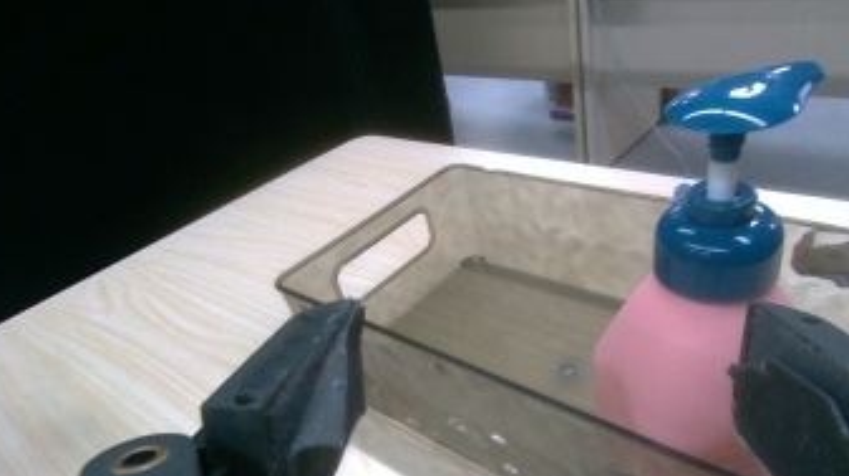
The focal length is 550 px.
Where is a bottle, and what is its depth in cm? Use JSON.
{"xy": [666, 351], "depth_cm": 17.2}
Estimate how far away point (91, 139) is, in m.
0.92
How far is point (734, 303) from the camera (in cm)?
16.3
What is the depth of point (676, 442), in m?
0.17
